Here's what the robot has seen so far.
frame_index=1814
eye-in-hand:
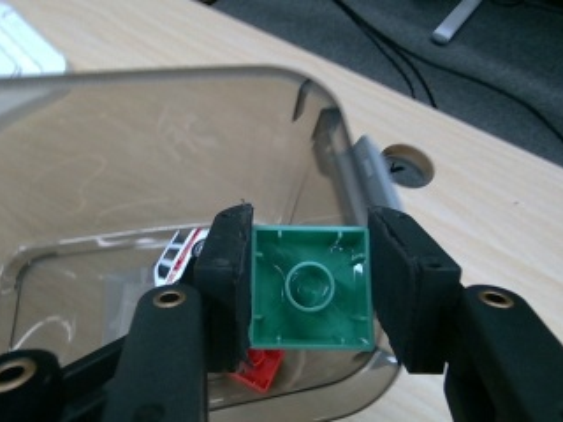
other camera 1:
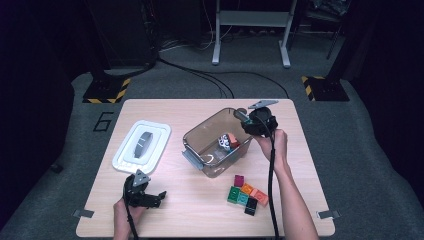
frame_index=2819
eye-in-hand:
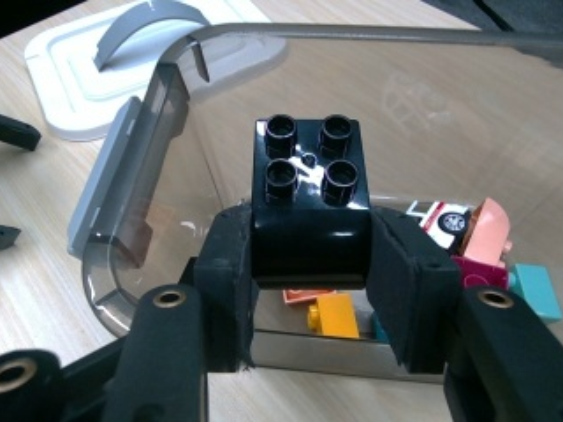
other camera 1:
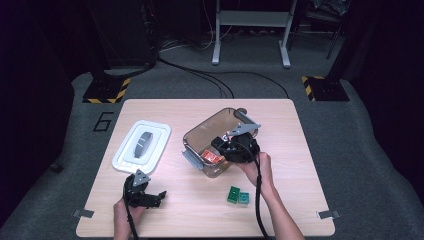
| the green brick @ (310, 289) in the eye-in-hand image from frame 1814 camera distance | 10 cm |
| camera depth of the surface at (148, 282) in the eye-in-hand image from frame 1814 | 26 cm |
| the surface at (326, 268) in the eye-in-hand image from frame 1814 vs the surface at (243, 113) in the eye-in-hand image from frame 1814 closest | the surface at (326, 268) in the eye-in-hand image from frame 1814 |
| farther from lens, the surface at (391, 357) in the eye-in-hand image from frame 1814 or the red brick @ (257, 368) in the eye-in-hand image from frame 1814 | the red brick @ (257, 368) in the eye-in-hand image from frame 1814 |
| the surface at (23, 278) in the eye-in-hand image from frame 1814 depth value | 26 cm |
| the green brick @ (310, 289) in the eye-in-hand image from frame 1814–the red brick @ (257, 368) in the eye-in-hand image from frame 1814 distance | 14 cm |
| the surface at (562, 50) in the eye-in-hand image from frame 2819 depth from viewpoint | 18 cm |
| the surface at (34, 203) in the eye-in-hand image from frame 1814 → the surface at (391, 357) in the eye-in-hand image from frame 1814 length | 24 cm |
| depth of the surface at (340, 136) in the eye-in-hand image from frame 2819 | 12 cm |
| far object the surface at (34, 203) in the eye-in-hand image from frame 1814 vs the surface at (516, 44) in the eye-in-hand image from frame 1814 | the surface at (516, 44) in the eye-in-hand image from frame 1814 |
